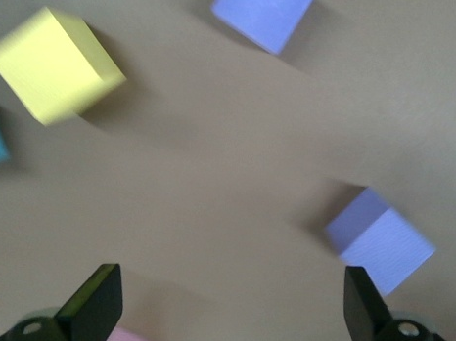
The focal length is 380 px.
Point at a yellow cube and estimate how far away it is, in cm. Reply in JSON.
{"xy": [52, 61], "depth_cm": 28.0}
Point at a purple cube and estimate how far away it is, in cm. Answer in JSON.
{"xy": [372, 236], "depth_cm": 30.6}
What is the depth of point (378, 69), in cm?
35.0
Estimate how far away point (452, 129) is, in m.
0.363
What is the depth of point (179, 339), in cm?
40.6
